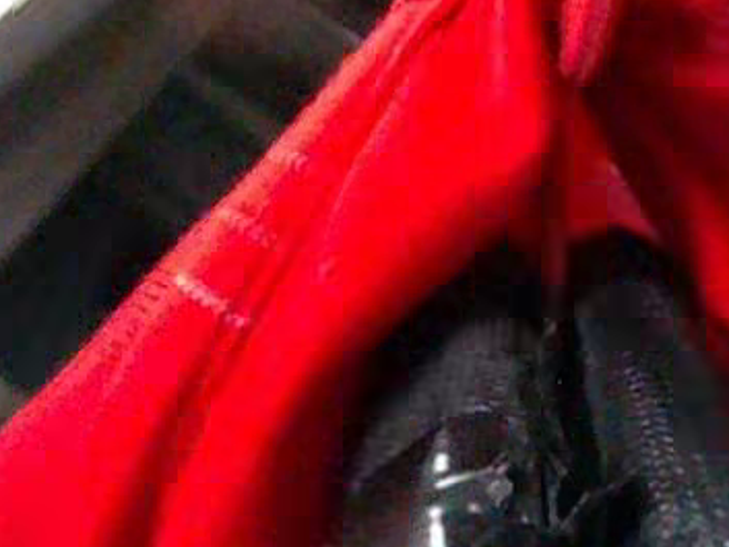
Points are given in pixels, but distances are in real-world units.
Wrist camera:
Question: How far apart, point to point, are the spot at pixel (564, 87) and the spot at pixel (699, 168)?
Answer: 2.1 cm

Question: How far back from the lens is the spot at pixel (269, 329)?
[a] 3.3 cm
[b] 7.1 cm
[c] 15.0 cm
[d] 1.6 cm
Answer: [b] 7.1 cm

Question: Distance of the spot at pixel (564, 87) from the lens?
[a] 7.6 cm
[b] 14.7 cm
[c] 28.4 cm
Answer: [a] 7.6 cm

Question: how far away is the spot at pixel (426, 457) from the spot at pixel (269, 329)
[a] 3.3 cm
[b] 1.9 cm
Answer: [b] 1.9 cm

